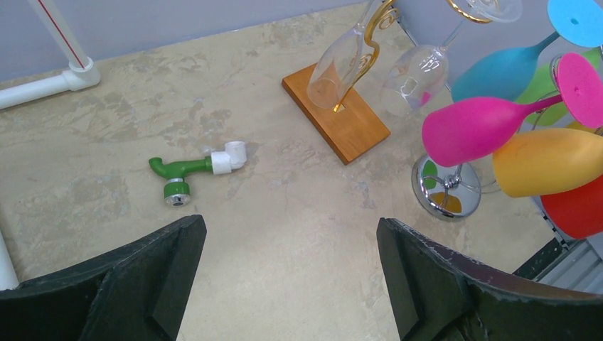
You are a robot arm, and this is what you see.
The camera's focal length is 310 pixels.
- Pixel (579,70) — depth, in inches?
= 11.4
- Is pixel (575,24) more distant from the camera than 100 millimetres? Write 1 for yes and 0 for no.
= 1
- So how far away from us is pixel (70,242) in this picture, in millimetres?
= 432
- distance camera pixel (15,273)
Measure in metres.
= 0.404
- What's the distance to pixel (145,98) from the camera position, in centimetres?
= 54.2
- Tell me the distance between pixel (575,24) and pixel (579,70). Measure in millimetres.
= 81
